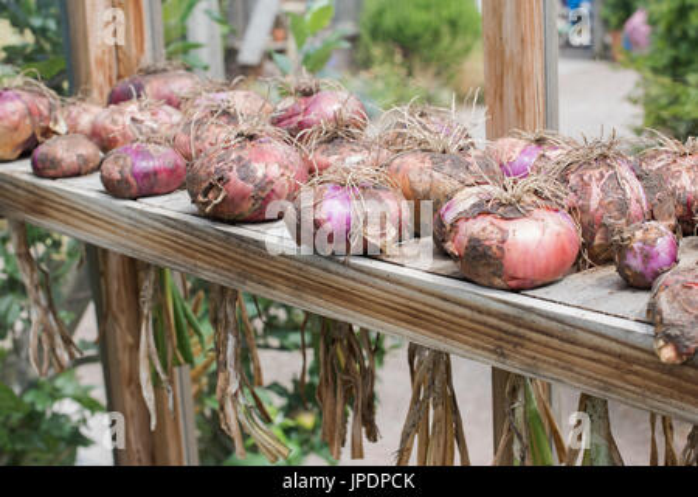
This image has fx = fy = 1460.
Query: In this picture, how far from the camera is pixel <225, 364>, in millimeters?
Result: 1242 mm.
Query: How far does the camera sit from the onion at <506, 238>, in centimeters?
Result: 94 cm.
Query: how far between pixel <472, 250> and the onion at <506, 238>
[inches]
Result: 1 in.
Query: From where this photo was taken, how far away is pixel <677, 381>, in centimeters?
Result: 87 cm.
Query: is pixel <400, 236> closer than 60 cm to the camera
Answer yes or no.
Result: No.
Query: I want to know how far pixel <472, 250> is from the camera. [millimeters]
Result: 949 mm.
